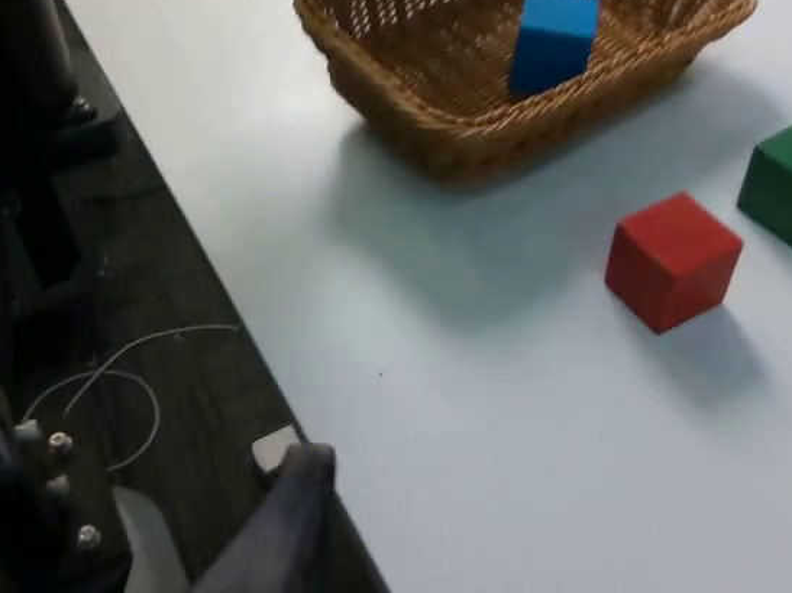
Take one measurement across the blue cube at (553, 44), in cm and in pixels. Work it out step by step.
Physical size ≈ 5.0 cm
Endpoints: (517, 37), (589, 52)
Size in pixels = sqrt((589 - 517)^2 + (52 - 37)^2) = 74 px
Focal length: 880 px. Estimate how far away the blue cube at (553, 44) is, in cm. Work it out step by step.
Distance from the camera = focal length * physical size / size in pixels = 880 * 5.0 / 74 = 59.5 cm
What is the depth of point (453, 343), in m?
0.50
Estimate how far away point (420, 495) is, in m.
0.43
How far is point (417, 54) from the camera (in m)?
0.69
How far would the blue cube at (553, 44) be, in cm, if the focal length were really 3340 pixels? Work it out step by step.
Distance from the camera = focal length * physical size / size in pixels = 3340 * 5.0 / 74 = 225.7 cm
